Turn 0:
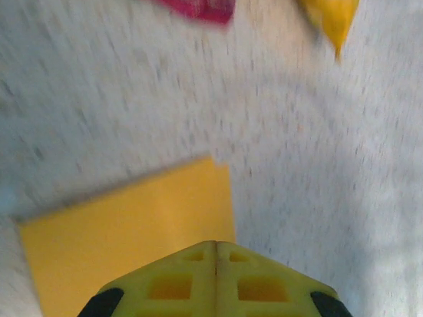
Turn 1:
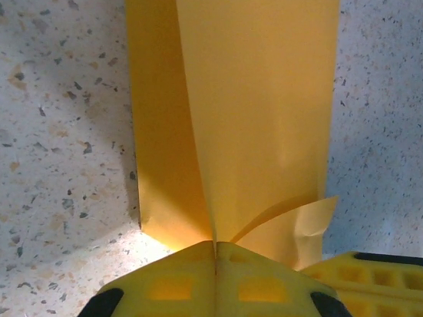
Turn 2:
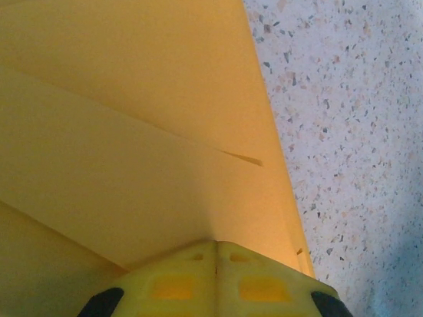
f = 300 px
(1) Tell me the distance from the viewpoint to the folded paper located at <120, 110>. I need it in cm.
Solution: About 7.2 centimeters.
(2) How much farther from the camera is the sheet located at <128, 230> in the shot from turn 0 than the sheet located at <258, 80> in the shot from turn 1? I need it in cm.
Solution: 2.5 centimeters.
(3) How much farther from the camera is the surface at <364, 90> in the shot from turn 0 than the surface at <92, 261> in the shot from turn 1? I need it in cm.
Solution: 16.3 centimeters.
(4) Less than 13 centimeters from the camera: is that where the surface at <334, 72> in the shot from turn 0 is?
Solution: Nope.
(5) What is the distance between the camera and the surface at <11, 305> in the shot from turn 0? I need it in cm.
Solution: About 11.1 centimeters.
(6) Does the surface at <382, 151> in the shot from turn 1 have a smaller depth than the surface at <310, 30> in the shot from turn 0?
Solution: Yep.
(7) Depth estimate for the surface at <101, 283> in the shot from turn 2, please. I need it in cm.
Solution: About 7.5 centimeters.
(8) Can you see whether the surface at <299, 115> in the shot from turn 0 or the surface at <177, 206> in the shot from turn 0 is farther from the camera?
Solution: The surface at <299, 115> in the shot from turn 0.
